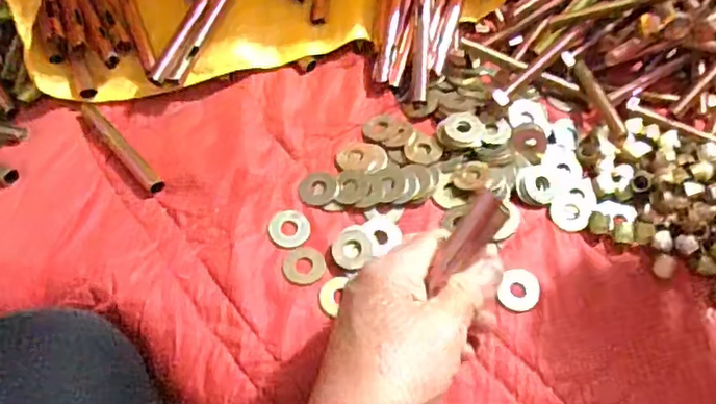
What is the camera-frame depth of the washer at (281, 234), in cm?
39.2
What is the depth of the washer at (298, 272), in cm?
38.0
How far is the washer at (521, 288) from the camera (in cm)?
37.6
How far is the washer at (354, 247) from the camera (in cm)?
38.3
